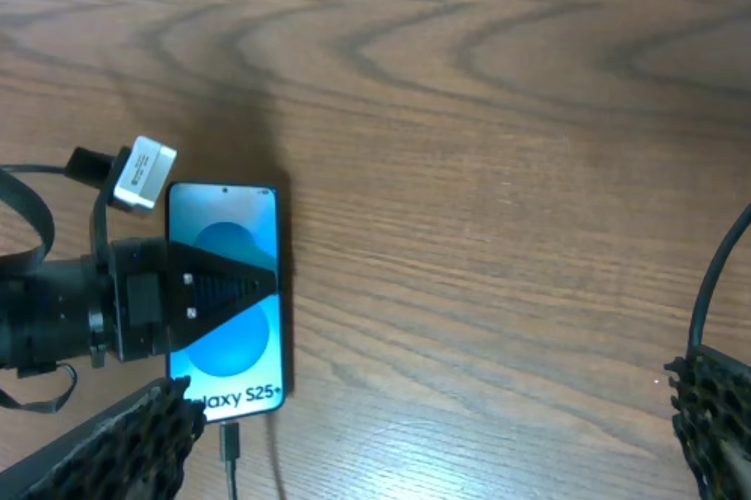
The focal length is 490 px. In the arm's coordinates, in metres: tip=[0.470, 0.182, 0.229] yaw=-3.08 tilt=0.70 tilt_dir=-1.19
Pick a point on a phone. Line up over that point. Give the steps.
Phone: at (222, 215)
Spot straight below the gripper: (506, 361)
Offset right in the image ≈ -0.185 m
Offset up in the image ≈ 0.095 m
Image right, in the arm's axes = (cos(yaw), sin(yaw)) = (cos(-3.08), sin(-3.08)) = (-0.998, -0.062)
Image up, in the arm's axes = (-sin(yaw), cos(yaw)) = (0.062, -0.998)
Move = offset right × image right + offset up × image up = -0.185 × (-0.998, -0.062) + 0.095 × (0.062, -0.998) = (0.191, -0.083) m
Goal = tip + move = (0.470, 0.182) + (0.191, -0.083) = (0.661, 0.099) m
Distance to move = √(0.191² + (-0.083)²) = 0.208 m
Lined up already (within 0.02 m)? 0.208 ≥ 0.02, so no
